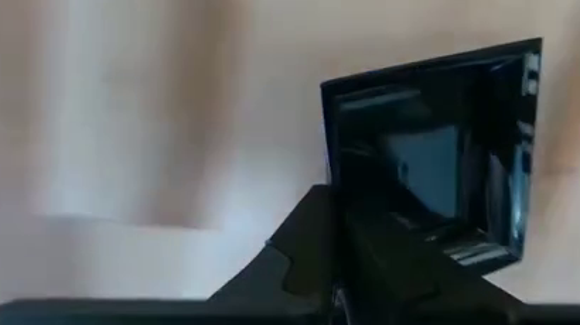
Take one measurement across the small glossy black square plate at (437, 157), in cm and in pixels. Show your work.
Real span ≈ 5.2 cm
Opposite edges: (329, 176), (530, 153)
Span in the image = √((530 − 329)² + (176 − 153)²) = 202 px
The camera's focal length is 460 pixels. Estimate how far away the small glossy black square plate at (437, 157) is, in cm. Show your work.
Depth = focal length × real span ÷ span in the image = 460 × 5.2 ÷ 202 = 11.8 cm
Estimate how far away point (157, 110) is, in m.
0.116
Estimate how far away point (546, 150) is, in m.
0.134
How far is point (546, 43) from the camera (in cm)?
12.4
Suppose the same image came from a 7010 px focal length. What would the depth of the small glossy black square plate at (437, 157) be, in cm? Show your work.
Depth = focal length × real span ÷ span in the image = 7010 × 5.2 ÷ 202 = 180.5 cm
